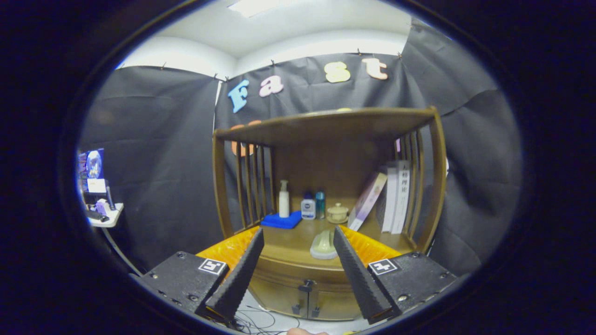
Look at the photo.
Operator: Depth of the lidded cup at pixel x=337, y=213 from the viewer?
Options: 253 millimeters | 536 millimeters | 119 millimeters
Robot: 536 millimeters
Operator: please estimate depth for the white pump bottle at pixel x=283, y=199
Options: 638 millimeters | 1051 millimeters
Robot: 638 millimeters
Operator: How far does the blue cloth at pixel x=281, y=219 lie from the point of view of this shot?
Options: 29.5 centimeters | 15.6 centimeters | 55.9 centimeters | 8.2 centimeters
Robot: 55.9 centimeters
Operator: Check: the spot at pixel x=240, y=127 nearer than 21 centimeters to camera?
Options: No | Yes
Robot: No
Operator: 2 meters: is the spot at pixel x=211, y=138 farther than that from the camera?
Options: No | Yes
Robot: No
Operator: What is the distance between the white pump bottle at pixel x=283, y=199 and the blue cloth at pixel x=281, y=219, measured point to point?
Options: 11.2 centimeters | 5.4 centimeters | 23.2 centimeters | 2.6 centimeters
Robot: 11.2 centimeters
